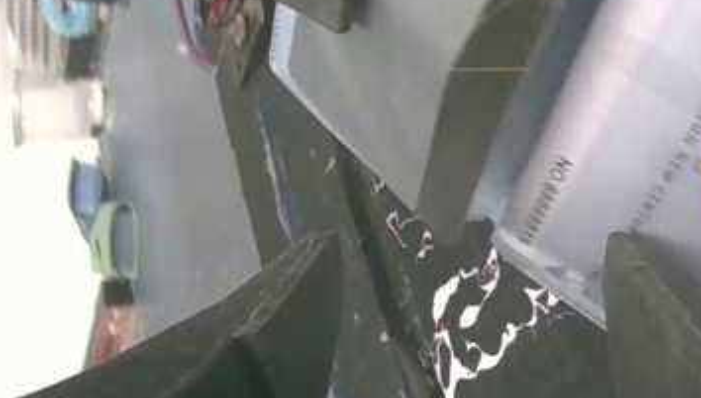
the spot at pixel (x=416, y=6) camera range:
13.8 centimeters
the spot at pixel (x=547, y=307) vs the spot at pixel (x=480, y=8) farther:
the spot at pixel (x=547, y=307)
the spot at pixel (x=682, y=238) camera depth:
12.8 centimeters
